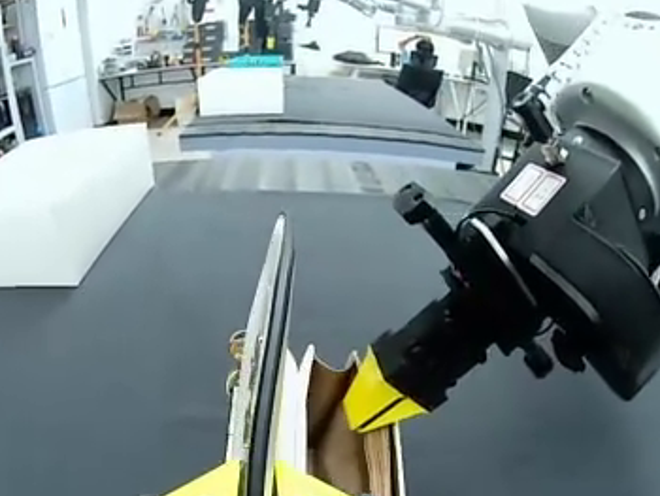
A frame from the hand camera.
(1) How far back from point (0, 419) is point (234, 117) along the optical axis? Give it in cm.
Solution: 113.2
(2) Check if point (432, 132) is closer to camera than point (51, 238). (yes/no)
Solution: No
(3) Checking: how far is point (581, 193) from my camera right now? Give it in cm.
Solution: 14.3
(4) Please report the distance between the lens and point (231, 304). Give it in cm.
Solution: 47.9
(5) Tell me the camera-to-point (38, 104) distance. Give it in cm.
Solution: 350.1
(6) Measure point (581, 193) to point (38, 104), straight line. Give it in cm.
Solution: 504.2
